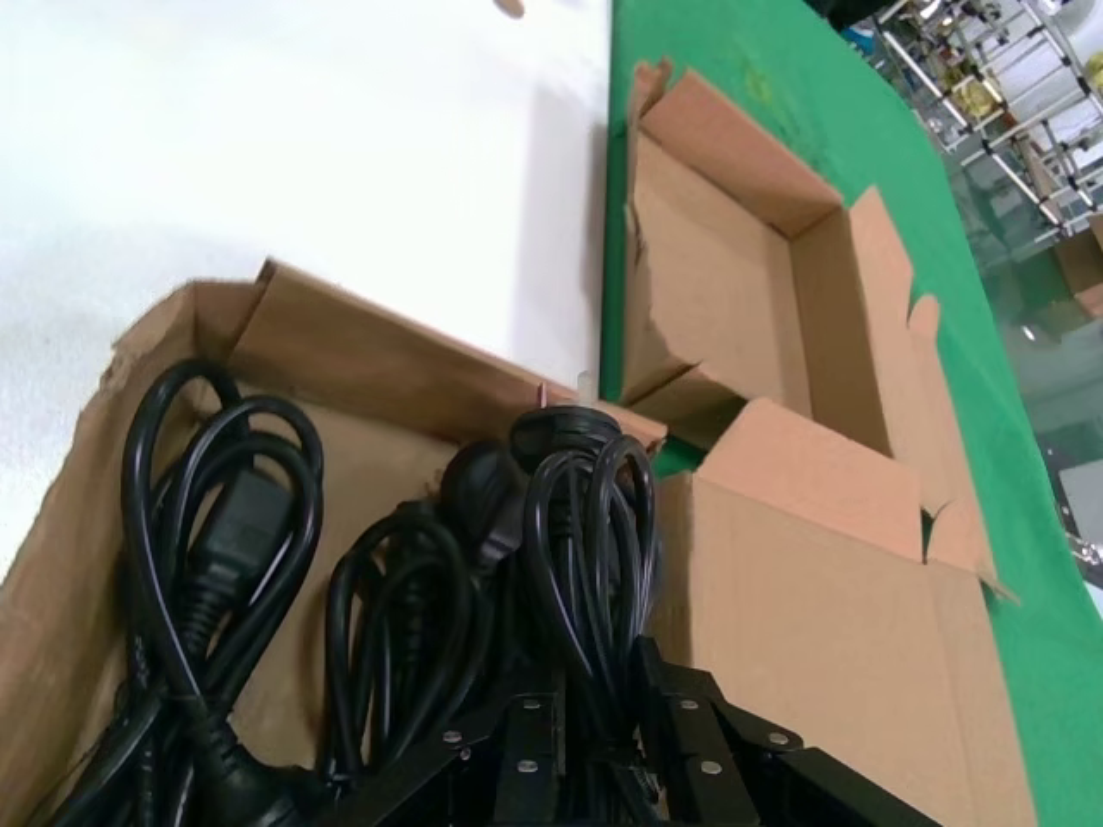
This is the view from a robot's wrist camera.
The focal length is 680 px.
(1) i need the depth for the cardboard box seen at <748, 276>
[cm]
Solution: 49.5 cm
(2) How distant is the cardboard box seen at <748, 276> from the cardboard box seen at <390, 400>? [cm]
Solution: 32.4 cm
